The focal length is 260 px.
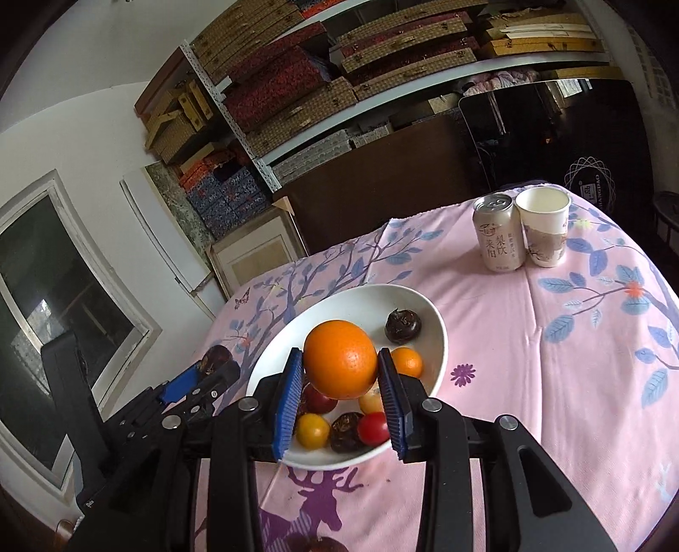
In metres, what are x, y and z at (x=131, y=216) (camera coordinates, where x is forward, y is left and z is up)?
(1.061, 1.167, 0.405)

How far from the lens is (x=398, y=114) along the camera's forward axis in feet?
3.21

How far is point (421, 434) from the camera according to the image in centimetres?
7.1

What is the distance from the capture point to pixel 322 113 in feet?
2.96

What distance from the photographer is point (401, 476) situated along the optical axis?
0.18 m

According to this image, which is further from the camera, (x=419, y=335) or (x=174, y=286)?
(x=174, y=286)

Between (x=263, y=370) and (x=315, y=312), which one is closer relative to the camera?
(x=263, y=370)

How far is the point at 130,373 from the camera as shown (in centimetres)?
93.4

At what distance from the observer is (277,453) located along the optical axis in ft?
0.22

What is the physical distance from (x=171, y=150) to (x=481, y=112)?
1603 millimetres

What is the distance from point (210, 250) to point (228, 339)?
1.11 m

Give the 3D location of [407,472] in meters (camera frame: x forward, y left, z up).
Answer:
(0.182, -0.057, -0.159)

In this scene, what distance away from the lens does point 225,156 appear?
55.55 inches

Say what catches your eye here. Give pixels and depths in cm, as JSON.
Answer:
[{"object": "pink printed cloth", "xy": [531, 382], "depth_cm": 18.0}, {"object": "orange", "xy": [340, 359], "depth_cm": 11.6}, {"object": "paper cup", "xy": [545, 229], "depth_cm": 22.3}, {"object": "satin metal can", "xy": [498, 238], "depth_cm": 27.0}, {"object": "bowl", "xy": [437, 336], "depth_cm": 25.2}]

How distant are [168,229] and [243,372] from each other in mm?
1294

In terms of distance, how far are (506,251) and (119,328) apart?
162.0cm

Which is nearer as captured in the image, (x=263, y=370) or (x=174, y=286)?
(x=263, y=370)

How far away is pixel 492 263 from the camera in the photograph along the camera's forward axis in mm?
301
